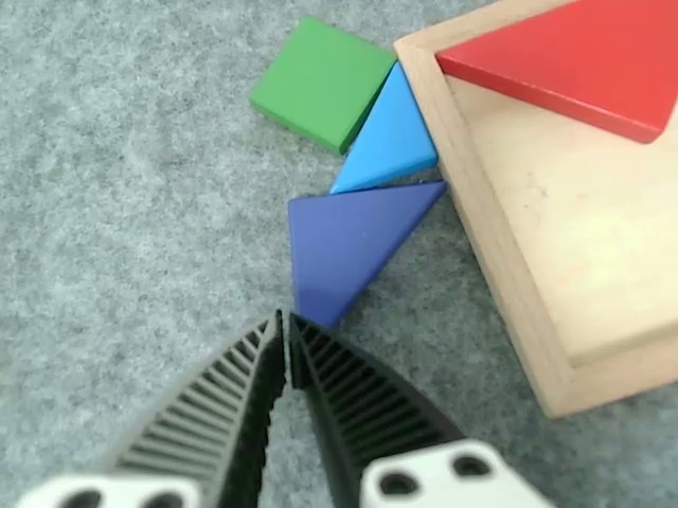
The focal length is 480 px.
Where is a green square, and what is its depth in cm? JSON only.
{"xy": [321, 84], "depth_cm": 15.0}
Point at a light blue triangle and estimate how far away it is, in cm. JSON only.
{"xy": [394, 147], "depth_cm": 14.3}
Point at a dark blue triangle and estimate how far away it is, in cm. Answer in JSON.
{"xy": [346, 235], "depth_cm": 13.9}
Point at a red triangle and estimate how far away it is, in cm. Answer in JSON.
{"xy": [591, 60], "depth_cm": 14.1}
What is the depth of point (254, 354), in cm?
10.7
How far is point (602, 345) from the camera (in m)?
0.129
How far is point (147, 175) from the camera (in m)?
0.161
